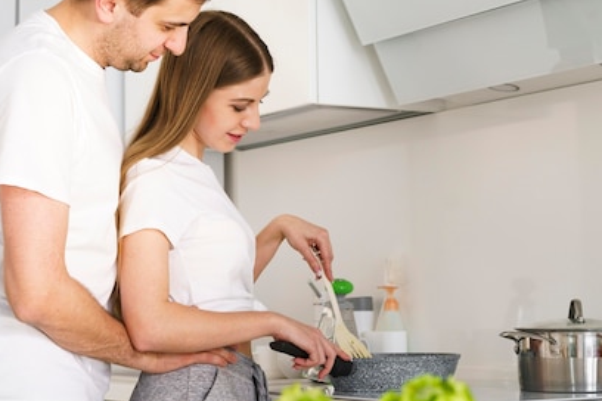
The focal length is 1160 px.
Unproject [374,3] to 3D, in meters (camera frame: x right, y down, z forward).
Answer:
(0.15, -0.41, 2.43)

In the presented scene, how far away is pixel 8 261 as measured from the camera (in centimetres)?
144

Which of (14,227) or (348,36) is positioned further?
(348,36)

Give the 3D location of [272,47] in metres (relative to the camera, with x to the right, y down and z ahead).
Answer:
(-0.06, -0.34, 2.60)

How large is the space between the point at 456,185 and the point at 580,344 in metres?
0.64

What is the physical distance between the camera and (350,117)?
8.99ft

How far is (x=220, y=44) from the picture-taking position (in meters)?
1.87

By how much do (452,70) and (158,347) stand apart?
98cm

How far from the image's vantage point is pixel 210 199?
5.96ft

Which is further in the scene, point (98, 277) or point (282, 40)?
point (282, 40)

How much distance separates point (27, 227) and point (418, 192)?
4.57 feet

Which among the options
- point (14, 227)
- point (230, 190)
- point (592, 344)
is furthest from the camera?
point (230, 190)

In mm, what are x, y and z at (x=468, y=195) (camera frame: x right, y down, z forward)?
(368, -11, 2545)

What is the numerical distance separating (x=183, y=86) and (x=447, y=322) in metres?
1.00

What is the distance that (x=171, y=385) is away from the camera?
1.76 metres

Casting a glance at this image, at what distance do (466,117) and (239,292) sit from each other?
903 millimetres

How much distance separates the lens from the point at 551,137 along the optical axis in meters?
2.36

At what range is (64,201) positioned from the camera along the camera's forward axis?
144cm

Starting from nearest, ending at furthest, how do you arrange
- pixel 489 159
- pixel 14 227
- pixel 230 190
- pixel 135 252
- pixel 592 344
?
pixel 14 227
pixel 135 252
pixel 592 344
pixel 489 159
pixel 230 190

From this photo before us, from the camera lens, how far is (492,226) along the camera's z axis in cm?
248

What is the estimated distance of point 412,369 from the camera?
2.03m

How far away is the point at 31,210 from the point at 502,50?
3.68 ft

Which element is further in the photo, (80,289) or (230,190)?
(230,190)
